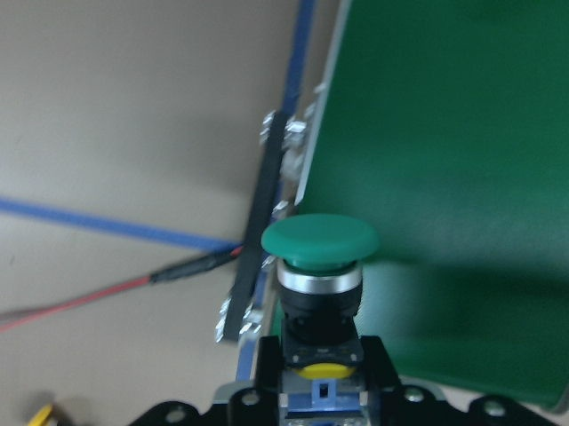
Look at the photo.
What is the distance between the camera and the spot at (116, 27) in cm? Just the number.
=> 26.0
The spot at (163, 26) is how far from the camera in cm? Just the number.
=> 25.8
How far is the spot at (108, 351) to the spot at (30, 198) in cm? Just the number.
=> 12.2
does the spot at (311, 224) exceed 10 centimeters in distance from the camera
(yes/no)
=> Yes.
